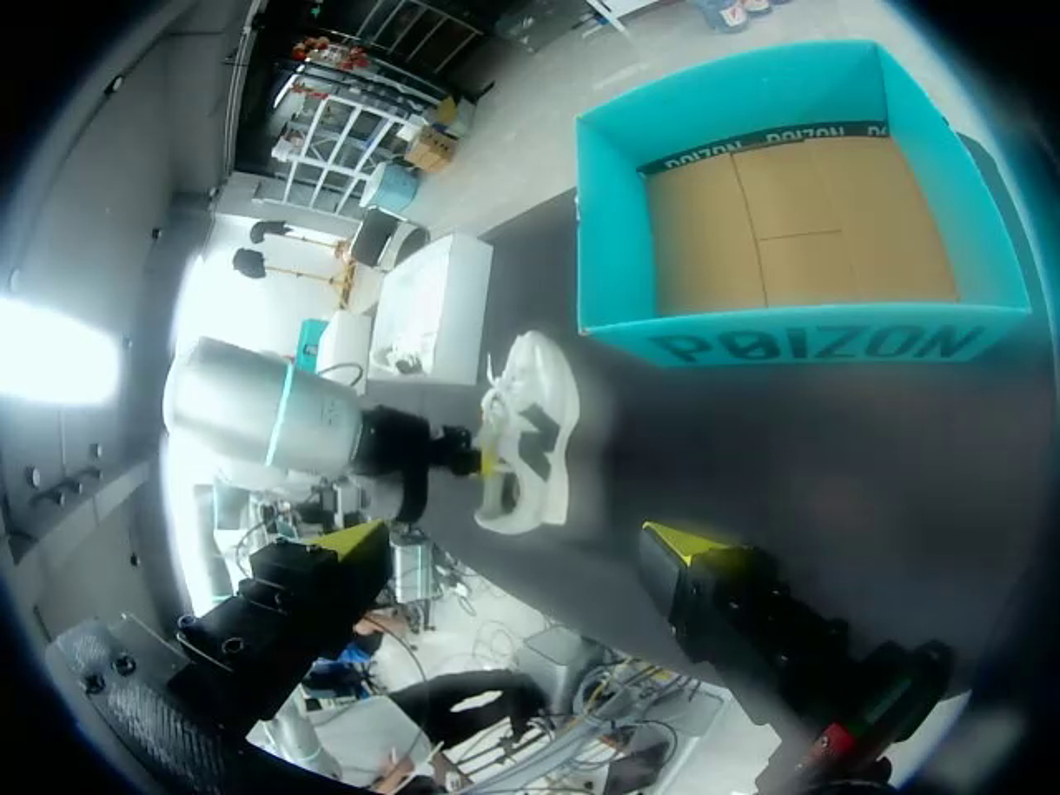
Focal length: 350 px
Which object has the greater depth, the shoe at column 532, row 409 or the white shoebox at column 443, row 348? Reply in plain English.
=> The white shoebox is more distant.
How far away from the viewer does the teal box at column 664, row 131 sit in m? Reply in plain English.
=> The camera is 0.307 m from the teal box at column 664, row 131.
